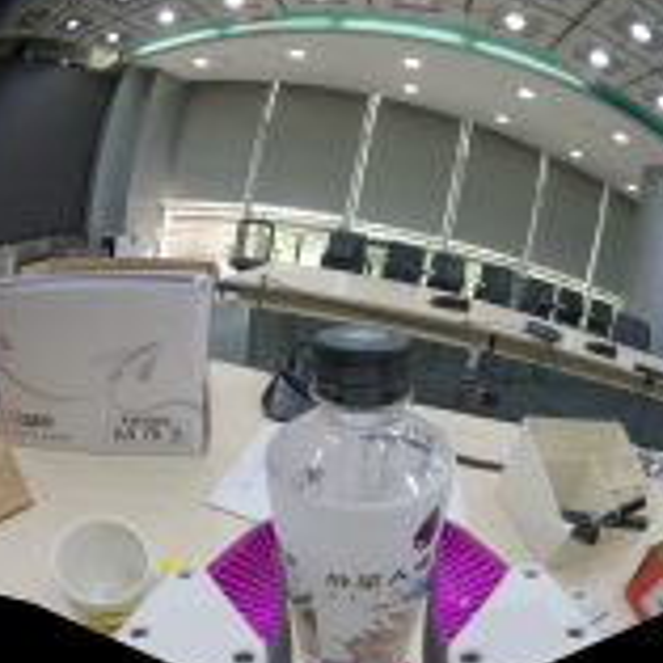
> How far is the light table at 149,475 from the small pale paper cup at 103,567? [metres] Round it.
0.2
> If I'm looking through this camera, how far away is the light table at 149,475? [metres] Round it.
0.4
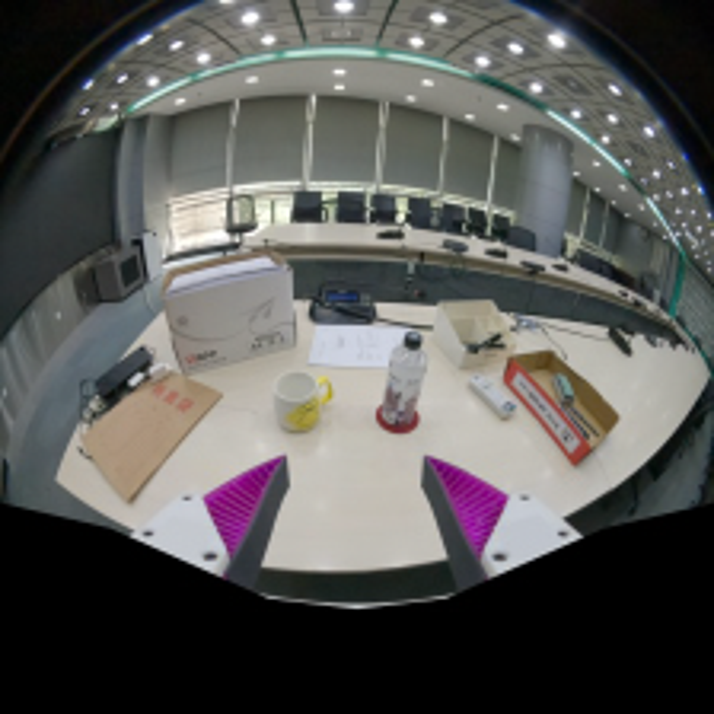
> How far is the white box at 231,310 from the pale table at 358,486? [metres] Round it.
0.5
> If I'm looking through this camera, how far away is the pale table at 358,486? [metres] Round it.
0.4
